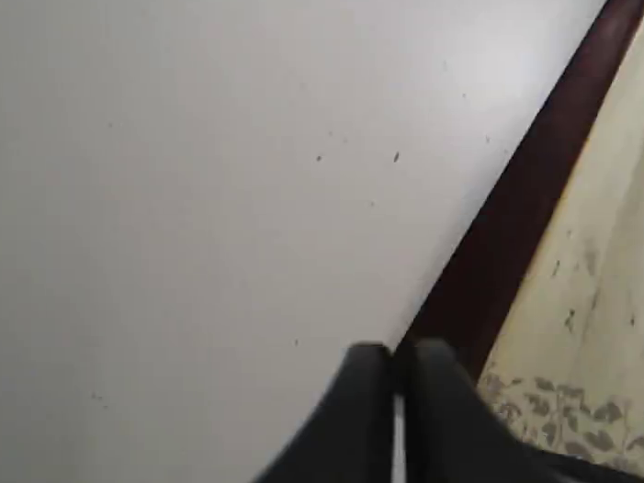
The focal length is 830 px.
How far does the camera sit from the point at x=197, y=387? 282 mm
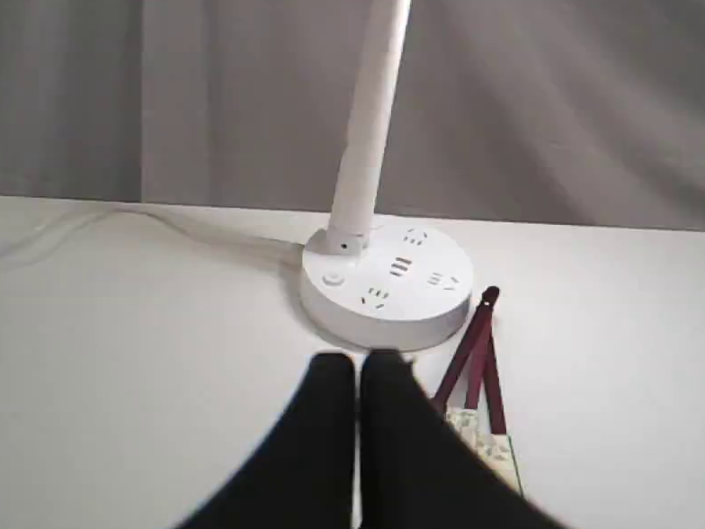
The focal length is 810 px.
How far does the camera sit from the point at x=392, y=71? 580 mm
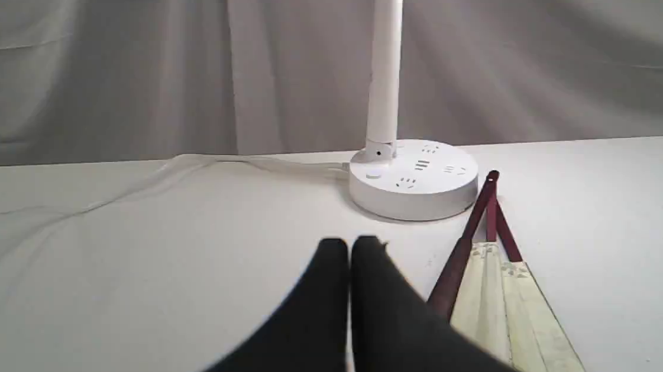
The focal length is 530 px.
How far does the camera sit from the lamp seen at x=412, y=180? 560 mm
